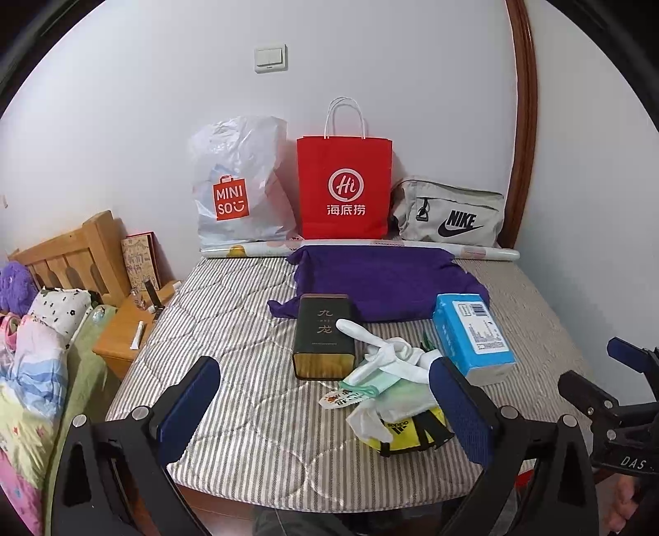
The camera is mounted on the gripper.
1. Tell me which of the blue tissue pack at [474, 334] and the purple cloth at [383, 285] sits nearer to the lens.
the blue tissue pack
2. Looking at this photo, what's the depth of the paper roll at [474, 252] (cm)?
59.4 centimeters
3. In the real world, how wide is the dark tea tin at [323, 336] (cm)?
7.2 centimeters
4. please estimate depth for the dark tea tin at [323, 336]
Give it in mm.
325 millimeters
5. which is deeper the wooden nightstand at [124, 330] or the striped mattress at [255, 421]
the wooden nightstand
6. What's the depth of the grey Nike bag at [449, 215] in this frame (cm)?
59.0 centimeters
